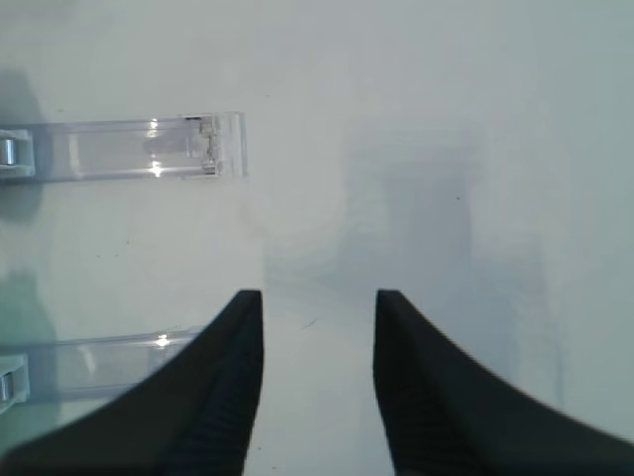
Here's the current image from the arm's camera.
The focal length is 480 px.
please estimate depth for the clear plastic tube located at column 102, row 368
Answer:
28.3 centimetres
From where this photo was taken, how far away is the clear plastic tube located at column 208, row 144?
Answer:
28.5 centimetres
